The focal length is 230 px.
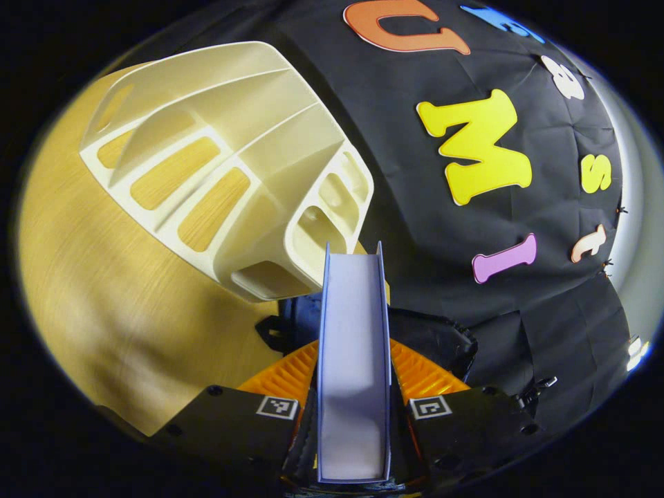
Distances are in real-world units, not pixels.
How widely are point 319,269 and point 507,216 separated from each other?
26.11 inches

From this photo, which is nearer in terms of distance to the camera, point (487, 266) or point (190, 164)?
point (190, 164)

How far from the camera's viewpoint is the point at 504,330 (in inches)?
25.93

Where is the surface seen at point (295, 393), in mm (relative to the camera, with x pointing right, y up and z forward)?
(-18, -71, 76)

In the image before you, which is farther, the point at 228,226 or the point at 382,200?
the point at 382,200

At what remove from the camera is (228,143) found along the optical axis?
0.295m

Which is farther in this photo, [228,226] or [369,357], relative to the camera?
[228,226]

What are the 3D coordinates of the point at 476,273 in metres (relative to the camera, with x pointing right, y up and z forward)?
(0.512, -0.099, 0.651)

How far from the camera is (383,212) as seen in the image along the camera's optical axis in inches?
23.99

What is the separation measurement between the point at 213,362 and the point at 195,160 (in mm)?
307

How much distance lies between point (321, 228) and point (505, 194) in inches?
23.82

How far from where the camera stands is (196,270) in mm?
227

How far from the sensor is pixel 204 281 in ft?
0.761

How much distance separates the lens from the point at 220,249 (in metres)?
0.261

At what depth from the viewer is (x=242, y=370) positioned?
0.734ft

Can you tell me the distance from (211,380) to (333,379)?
0.195 metres

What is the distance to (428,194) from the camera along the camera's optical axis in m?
0.549
